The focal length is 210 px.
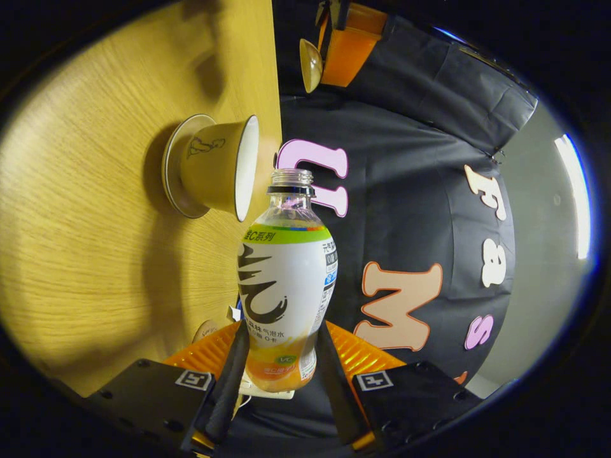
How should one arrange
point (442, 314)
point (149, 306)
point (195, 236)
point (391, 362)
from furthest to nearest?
point (442, 314) → point (195, 236) → point (149, 306) → point (391, 362)

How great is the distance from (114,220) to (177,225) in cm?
8.6

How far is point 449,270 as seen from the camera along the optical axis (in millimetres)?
665

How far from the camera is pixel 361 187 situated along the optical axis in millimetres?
737

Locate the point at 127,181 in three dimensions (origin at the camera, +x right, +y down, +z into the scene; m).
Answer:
(-0.127, -0.041, 0.102)

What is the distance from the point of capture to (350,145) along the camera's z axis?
2.553 feet

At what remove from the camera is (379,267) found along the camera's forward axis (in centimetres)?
68.1

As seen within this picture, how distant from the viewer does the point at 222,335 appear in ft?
0.354

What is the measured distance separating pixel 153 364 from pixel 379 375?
4.14 inches

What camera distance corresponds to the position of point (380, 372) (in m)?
0.068

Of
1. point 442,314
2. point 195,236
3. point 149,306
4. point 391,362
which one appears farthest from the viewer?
point 442,314

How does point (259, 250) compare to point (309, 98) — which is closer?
point (259, 250)

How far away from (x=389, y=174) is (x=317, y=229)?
75.4cm

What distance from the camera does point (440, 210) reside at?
0.704m

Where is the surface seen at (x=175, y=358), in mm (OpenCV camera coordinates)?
(-67, 79, 71)

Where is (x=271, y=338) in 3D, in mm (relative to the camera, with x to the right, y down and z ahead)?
(-20, 77, 109)

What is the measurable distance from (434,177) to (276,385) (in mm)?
944

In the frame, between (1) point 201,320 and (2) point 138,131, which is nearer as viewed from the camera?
(2) point 138,131

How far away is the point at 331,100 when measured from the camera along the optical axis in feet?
2.612

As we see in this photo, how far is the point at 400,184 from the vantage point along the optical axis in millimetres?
732

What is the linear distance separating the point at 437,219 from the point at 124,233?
2.919ft

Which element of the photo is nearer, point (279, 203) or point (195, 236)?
point (279, 203)

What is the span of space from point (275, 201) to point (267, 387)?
0.561ft
